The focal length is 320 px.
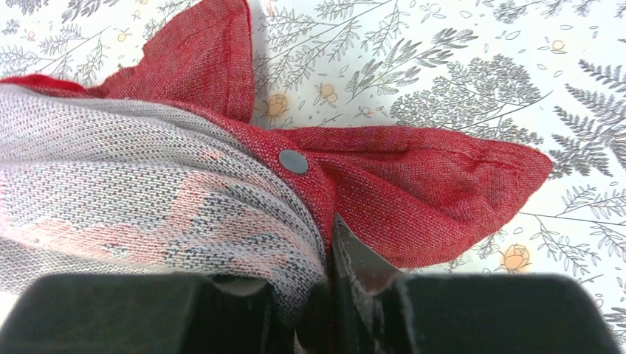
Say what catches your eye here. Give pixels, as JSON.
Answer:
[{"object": "round grey snap button", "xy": [293, 159]}]

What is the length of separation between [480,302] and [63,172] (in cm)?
10.7

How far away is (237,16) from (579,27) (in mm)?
265

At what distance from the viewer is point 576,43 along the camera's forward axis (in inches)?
9.13

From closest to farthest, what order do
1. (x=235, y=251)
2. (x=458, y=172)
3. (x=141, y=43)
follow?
(x=235, y=251), (x=458, y=172), (x=141, y=43)

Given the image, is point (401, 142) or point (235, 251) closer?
point (235, 251)

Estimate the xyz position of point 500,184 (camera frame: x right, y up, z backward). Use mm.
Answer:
(127, -3, -218)

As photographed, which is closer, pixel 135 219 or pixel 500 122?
pixel 135 219

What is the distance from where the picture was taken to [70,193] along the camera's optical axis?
0.290 ft

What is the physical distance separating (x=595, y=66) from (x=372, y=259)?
25.6 centimetres

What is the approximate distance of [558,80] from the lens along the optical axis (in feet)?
0.76

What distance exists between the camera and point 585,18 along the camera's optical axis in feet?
0.76

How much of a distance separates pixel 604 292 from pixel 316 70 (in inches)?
10.53

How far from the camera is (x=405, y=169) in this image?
0.22 m

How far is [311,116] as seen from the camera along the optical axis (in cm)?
26.6

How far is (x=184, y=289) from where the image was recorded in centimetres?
3.3

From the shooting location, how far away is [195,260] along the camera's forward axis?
0.09m

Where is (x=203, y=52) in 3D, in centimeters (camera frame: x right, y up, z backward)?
(-8.8, 10.0, -24.9)
